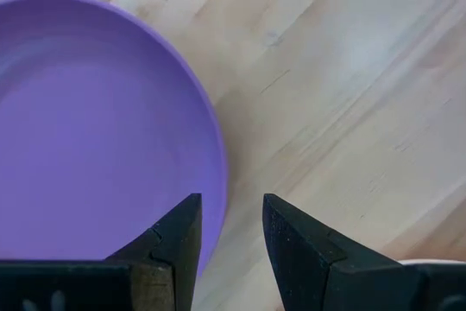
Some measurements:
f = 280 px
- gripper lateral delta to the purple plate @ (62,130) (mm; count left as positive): 105
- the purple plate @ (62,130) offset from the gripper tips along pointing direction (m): 0.075
